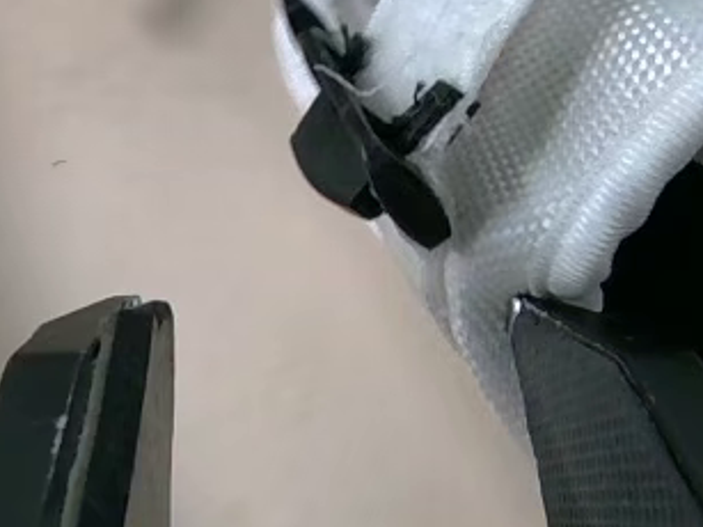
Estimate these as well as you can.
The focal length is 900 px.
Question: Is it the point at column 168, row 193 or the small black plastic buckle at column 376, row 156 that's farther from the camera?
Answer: Between the point at column 168, row 193 and the small black plastic buckle at column 376, row 156, the greater distance from the camera belongs to the point at column 168, row 193.

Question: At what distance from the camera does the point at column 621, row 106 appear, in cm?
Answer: The point at column 621, row 106 lies at roughly 9.3 cm from the camera.

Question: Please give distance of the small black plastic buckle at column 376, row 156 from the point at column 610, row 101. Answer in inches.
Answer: Straight-line distance, the small black plastic buckle at column 376, row 156 to the point at column 610, row 101: 1.0 in.

